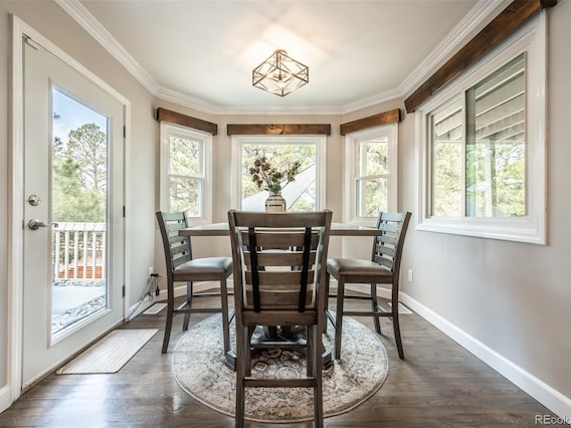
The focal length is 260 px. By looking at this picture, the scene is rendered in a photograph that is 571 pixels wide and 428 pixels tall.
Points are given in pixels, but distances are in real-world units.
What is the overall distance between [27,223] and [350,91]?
3.10 metres

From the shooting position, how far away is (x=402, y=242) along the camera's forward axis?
6.08ft

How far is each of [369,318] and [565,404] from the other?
4.35 feet

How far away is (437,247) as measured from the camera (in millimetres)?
2369

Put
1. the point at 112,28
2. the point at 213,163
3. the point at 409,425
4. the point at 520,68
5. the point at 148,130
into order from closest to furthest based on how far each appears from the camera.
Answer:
1. the point at 409,425
2. the point at 520,68
3. the point at 112,28
4. the point at 148,130
5. the point at 213,163

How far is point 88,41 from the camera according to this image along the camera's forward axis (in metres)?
1.93

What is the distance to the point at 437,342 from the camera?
2055 millimetres

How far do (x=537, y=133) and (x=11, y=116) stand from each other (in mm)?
2796

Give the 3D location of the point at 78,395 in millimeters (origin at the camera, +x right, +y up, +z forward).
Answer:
(-1126, -988, 1396)

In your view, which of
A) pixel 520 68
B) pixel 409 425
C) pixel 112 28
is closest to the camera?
pixel 409 425

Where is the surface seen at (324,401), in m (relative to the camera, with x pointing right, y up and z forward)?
(0.20, -0.98, 1.38)

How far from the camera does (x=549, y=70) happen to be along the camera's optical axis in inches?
55.0

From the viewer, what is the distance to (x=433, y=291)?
2414mm

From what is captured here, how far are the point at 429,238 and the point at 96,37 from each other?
327 centimetres

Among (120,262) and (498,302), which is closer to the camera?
(498,302)

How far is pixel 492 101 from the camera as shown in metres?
1.89

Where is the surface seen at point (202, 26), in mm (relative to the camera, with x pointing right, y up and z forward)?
(-624, 1404, 1948)

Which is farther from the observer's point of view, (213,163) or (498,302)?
(213,163)

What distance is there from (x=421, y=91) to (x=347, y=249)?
6.32 ft

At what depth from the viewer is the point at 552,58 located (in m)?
1.38

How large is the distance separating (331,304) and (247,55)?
8.49 ft

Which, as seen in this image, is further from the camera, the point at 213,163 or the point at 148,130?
the point at 213,163

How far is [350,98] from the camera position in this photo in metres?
3.24
